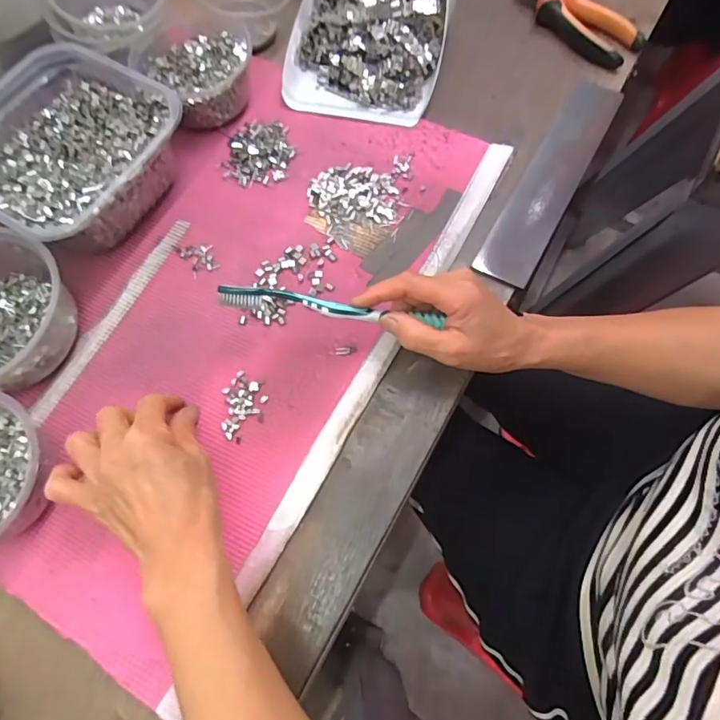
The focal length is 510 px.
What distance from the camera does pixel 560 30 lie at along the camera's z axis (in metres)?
0.530

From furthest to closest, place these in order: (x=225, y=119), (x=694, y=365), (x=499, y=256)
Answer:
(x=225, y=119)
(x=499, y=256)
(x=694, y=365)

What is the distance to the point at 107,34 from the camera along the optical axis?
476mm

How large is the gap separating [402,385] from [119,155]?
1.014 ft

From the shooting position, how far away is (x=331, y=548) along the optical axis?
379mm

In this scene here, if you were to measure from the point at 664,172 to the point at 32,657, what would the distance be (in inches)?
41.19

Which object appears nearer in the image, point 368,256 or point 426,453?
point 426,453

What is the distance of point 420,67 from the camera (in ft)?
1.607

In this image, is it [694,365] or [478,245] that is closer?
[694,365]

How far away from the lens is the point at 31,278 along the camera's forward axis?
42.8 cm

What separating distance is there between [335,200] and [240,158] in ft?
0.345

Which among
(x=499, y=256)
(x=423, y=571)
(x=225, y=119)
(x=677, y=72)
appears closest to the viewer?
(x=499, y=256)

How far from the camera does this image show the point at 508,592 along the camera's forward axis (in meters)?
0.542

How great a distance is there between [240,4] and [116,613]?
2.048 feet

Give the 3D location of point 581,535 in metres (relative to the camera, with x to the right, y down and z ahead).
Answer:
(0.223, 0.176, 0.520)

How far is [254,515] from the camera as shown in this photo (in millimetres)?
376

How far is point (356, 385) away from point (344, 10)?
378mm

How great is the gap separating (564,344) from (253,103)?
1.244ft

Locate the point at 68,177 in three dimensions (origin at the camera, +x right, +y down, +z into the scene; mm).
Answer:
(-257, -161, 435)

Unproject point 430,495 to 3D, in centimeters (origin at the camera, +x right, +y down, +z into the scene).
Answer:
(8.7, 16.7, 63.7)

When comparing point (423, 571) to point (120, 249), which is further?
point (423, 571)

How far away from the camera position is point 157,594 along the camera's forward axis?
0.962 ft

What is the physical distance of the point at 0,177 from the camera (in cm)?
43.1
